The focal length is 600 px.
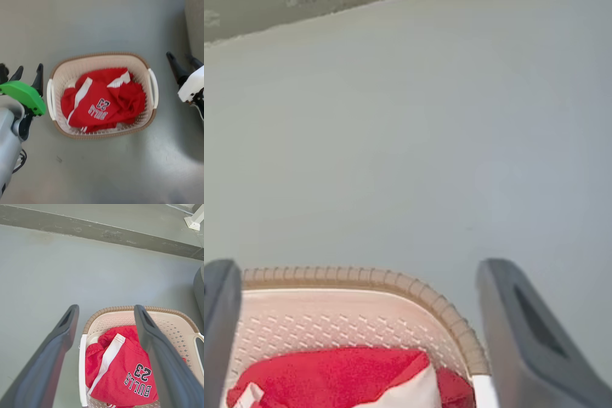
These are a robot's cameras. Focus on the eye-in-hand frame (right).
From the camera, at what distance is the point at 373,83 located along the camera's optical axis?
53.5cm

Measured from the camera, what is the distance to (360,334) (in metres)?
0.361

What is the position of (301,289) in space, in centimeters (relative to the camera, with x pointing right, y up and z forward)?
(-5.6, -4.6, 31.2)

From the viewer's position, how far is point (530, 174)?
0.452m

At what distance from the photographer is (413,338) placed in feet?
1.136

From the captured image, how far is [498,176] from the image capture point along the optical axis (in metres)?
0.458

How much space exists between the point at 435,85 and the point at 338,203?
0.426ft

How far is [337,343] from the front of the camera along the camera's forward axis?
372mm

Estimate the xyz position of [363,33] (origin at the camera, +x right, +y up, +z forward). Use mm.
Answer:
(-41, 159, 564)

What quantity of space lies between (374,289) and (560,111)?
0.799 feet

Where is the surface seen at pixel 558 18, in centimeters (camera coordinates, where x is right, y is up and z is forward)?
(12.1, 15.0, 50.8)

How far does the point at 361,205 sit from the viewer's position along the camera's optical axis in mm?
480

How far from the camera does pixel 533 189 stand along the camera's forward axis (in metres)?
0.446

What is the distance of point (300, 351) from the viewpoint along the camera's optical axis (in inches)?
15.05

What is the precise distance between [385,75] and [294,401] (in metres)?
0.296
